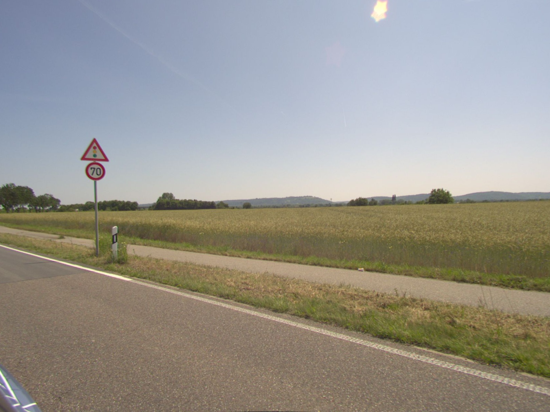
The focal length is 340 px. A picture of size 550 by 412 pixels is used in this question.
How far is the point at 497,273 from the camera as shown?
31.3ft

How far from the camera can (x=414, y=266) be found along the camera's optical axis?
10.2 m

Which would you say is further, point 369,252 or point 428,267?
point 369,252

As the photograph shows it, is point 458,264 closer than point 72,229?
Yes

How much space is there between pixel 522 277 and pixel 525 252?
2310 millimetres

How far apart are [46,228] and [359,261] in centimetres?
3227

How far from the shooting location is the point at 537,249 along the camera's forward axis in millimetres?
9260

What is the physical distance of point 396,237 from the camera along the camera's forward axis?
37.8 ft

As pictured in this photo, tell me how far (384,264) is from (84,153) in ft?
33.0

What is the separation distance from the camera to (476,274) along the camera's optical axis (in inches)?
348

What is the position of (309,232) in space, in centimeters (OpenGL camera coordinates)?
(146, -110, -1463)

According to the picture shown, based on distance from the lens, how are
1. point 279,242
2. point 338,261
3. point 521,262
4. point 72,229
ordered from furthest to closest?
point 72,229 > point 279,242 > point 338,261 > point 521,262

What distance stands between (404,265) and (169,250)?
10.7 meters

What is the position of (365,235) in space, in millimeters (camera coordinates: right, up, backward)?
(3592, -1121, -13625)

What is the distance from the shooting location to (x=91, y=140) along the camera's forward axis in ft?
36.1

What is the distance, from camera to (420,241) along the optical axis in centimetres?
1152

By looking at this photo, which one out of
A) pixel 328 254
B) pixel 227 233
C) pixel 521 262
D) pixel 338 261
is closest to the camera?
pixel 521 262

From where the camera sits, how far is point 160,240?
2072cm

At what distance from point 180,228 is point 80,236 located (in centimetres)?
918

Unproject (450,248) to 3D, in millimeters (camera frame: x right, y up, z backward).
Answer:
(5401, -1272, -10560)

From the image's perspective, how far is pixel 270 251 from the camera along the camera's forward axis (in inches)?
594

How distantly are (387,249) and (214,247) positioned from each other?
28.0 feet

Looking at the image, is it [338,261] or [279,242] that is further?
[279,242]
